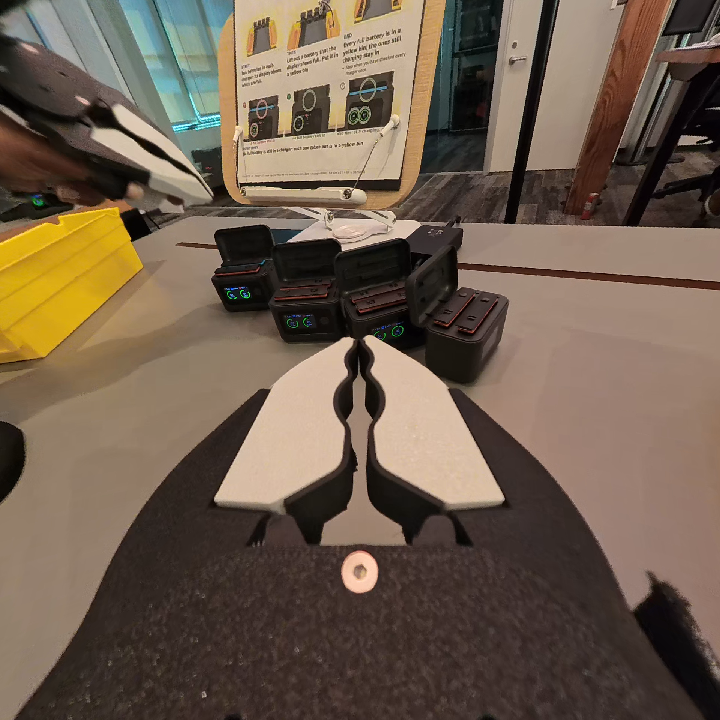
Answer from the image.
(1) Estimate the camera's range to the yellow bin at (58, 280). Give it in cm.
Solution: 40.2 cm.
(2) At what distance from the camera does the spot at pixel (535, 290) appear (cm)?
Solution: 35.4 cm.
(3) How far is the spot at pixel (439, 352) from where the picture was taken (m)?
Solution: 0.252 m.
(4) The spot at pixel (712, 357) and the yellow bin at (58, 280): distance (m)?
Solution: 0.714 m.
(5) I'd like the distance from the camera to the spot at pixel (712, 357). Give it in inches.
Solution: 9.7 in.
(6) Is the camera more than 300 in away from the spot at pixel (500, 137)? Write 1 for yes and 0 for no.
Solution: 0
